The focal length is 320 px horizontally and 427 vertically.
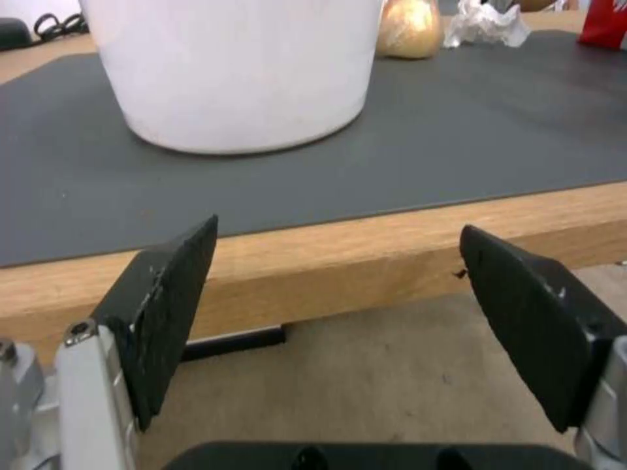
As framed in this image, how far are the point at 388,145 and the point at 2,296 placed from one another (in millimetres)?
201

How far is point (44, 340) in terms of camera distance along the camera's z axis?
0.407 feet

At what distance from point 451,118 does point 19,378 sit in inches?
10.19

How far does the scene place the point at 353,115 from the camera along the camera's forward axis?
22.8cm

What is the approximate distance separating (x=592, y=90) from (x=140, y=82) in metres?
0.37

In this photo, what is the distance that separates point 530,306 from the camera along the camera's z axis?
0.09 metres

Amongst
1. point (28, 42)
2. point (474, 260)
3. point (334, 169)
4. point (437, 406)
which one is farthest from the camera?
point (437, 406)

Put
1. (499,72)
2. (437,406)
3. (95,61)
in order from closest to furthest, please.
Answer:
(499,72) → (95,61) → (437,406)

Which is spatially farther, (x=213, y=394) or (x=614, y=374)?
(x=213, y=394)

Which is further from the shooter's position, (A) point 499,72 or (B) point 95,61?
(B) point 95,61

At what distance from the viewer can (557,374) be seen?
0.08 metres

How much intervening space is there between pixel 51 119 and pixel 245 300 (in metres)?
0.23

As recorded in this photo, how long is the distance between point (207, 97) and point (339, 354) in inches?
38.25

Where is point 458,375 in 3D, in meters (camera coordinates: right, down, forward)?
(0.464, 0.331, 1.001)

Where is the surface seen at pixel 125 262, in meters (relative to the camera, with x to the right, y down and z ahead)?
(-0.080, 0.009, 0.134)

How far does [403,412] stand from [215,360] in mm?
607

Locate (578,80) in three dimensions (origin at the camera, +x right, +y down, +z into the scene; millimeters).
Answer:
(262, -115, 309)

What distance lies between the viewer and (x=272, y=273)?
12.8cm

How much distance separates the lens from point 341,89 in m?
0.20

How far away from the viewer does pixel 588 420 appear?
73 mm

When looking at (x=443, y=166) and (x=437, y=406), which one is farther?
(x=437, y=406)

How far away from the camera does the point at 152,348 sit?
8.3cm

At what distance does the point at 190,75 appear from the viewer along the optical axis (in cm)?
16.4
